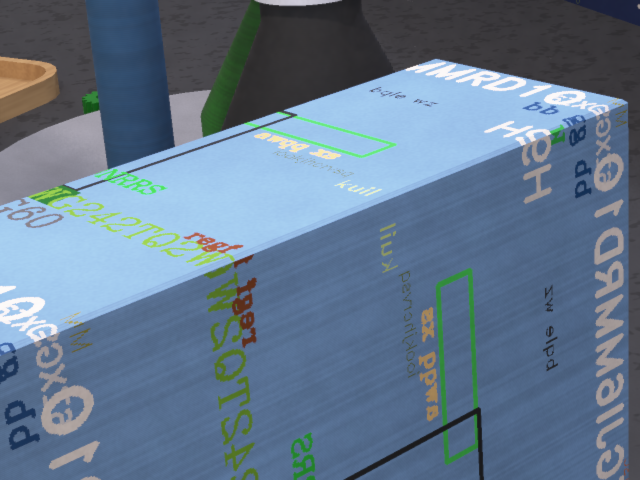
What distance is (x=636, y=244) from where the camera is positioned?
2.229ft

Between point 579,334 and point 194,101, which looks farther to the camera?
point 194,101

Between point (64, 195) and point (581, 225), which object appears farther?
point (581, 225)

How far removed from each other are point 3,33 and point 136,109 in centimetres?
74.4

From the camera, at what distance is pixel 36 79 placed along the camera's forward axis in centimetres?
94.2

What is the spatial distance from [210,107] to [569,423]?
0.609ft

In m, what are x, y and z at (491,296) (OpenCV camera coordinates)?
(0.034, 0.011, 0.315)

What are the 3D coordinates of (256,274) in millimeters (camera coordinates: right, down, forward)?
(-11, 6, 271)

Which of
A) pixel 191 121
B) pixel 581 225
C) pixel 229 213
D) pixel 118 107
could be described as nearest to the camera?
pixel 229 213

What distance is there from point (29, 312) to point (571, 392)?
0.449 feet

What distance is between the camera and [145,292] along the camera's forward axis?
0.256m

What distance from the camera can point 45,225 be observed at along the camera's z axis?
0.942ft

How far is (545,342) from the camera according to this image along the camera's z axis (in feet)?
1.085

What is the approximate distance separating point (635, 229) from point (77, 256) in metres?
0.460

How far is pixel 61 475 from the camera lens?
253 millimetres

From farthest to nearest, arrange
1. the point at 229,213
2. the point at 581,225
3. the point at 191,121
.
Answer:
the point at 191,121 > the point at 581,225 > the point at 229,213

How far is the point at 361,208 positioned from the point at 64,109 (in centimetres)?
66.7

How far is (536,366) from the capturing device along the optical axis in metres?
0.331

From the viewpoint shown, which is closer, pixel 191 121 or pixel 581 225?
pixel 581 225

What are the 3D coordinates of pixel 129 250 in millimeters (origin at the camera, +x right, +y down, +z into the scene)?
(-33, 2, 273)

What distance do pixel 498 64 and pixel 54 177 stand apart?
299 mm

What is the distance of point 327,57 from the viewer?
1.275ft

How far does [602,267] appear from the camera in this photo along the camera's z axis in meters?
0.338
